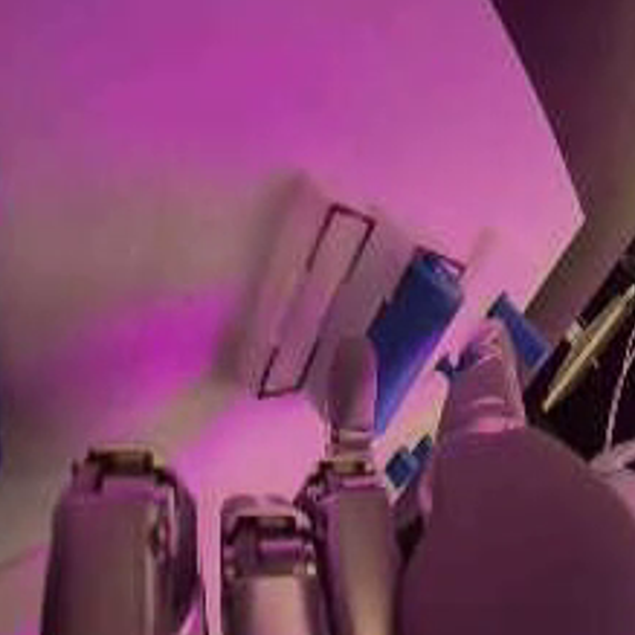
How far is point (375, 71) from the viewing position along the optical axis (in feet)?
0.335

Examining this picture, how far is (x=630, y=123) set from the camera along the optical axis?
23.5cm

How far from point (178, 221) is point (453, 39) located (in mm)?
88

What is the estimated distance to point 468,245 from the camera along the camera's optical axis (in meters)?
0.183

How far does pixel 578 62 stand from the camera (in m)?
0.152

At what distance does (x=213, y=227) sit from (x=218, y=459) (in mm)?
76

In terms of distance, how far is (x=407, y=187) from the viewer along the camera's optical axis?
135mm

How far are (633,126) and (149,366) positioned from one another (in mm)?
348

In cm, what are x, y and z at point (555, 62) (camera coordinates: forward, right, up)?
(14.4, 9.4, 9.7)

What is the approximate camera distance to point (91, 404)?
0.097 meters

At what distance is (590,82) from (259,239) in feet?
0.609

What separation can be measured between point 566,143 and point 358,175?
150 mm

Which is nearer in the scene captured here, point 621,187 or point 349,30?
point 349,30

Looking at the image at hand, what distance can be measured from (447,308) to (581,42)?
0.417 feet

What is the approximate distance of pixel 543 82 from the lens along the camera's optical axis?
0.483ft

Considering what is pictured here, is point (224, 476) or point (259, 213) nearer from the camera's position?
point (259, 213)

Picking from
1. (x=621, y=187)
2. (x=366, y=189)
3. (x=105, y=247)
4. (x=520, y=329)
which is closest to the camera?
(x=105, y=247)

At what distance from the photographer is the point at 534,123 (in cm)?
16.1

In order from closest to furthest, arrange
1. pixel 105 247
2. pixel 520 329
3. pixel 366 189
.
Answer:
pixel 105 247 < pixel 366 189 < pixel 520 329

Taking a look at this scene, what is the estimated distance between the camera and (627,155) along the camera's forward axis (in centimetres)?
26.9

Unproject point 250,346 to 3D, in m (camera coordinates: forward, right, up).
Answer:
(0.128, -0.021, -0.007)

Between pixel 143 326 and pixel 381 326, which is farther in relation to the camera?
pixel 381 326

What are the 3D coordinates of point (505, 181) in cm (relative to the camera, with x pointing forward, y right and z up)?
(17.4, 8.6, 5.7)
